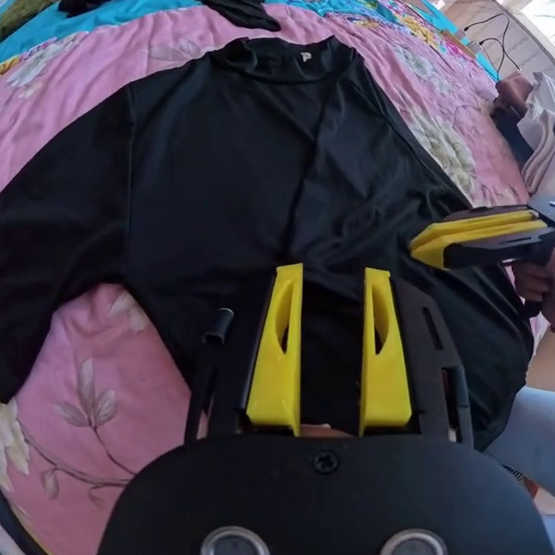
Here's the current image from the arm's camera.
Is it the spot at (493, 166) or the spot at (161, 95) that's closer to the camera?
The spot at (161, 95) is the nearer one.
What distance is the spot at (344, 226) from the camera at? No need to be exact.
That's 28cm.
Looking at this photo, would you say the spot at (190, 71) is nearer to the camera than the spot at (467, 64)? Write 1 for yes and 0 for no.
1
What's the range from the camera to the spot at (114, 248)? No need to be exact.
The depth is 21cm.
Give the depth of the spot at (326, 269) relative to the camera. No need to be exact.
Roughly 26cm.
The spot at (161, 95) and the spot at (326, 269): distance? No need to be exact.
My estimate is 29cm.
